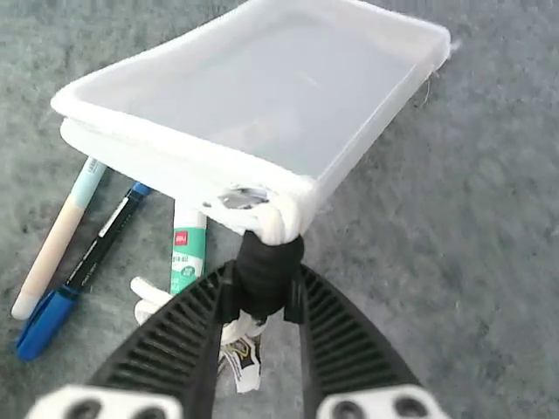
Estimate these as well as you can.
The spot at pixel [514, 329] sits 25 centimeters from the camera.
In camera coordinates, the spot at pixel [50, 276] has a depth of 24 centimeters.
In the depth comparison of the spot at pixel [78, 35] and the spot at pixel [115, 329], the closer one is the spot at pixel [115, 329].
The distance from the spot at pixel [24, 216] to the spot at pixel [78, 35] is 14 centimeters.
